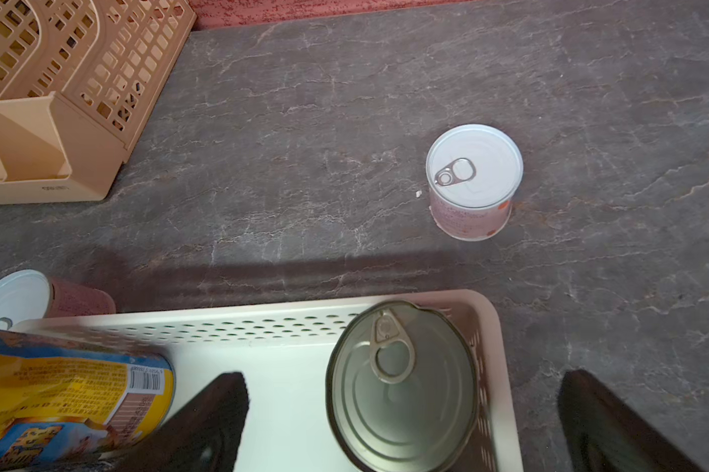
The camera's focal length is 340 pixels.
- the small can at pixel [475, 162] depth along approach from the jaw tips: 19 cm
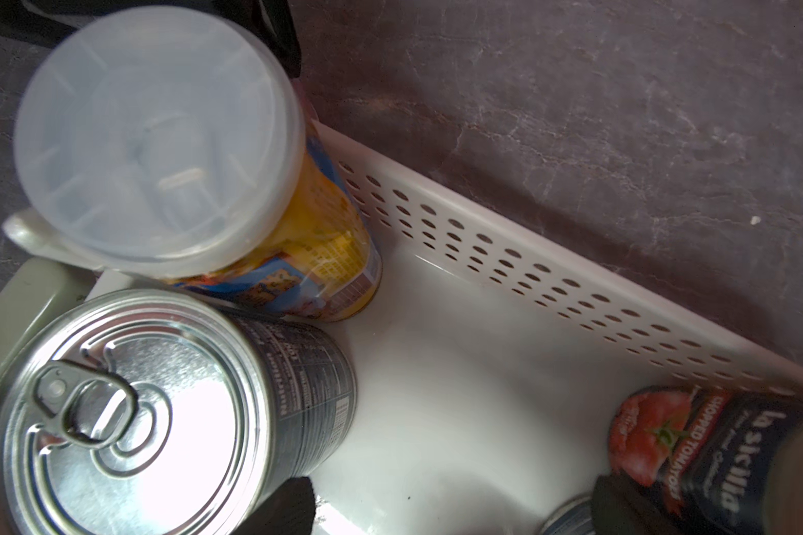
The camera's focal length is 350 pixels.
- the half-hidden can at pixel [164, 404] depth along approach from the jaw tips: 2 cm
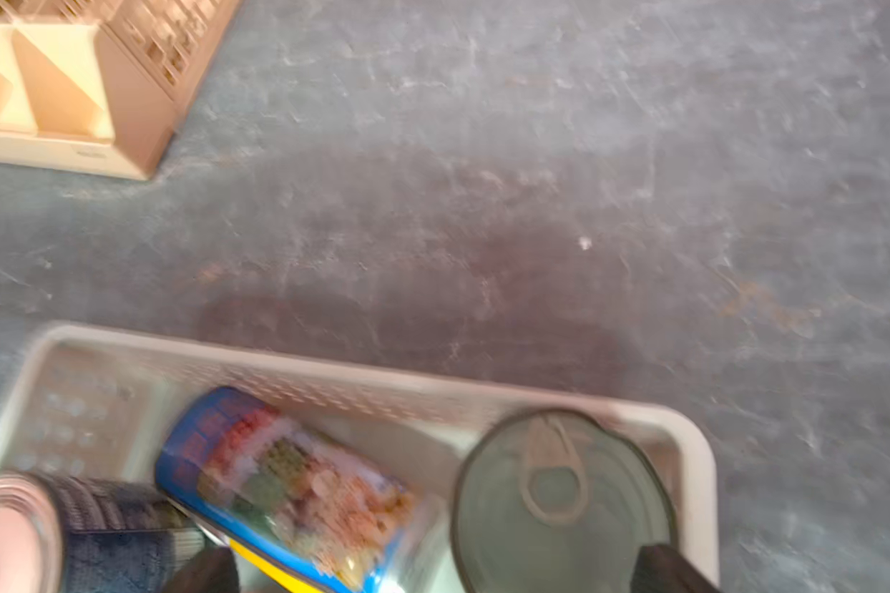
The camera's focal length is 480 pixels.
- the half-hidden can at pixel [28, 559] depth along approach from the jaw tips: 6 cm
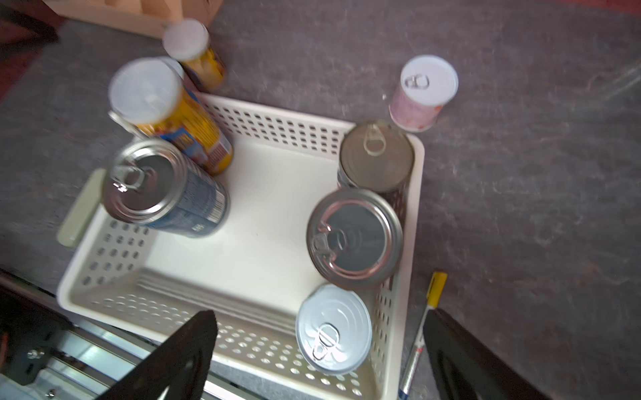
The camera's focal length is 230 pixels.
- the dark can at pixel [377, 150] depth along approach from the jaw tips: 16 cm
